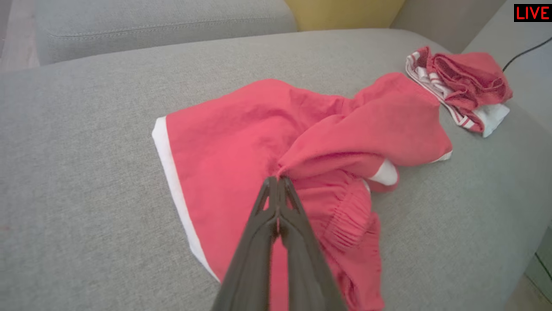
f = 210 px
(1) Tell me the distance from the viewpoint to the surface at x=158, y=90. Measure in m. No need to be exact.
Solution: 0.23 m
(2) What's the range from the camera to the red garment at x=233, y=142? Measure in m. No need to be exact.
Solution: 0.18 m
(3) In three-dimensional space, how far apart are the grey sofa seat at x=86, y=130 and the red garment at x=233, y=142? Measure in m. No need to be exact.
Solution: 0.14 m
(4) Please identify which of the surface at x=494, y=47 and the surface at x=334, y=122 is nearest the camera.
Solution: The surface at x=334, y=122
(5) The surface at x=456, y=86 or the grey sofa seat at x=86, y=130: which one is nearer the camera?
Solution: The grey sofa seat at x=86, y=130
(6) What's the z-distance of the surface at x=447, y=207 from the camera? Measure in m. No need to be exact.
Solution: 0.22 m
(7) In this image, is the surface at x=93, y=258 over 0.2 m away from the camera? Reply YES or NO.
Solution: NO
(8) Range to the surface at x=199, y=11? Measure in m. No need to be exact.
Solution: 0.42 m
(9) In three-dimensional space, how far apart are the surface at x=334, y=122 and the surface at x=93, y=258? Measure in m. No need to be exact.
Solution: 0.20 m
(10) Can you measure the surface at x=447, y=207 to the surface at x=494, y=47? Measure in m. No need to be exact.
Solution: 0.83 m
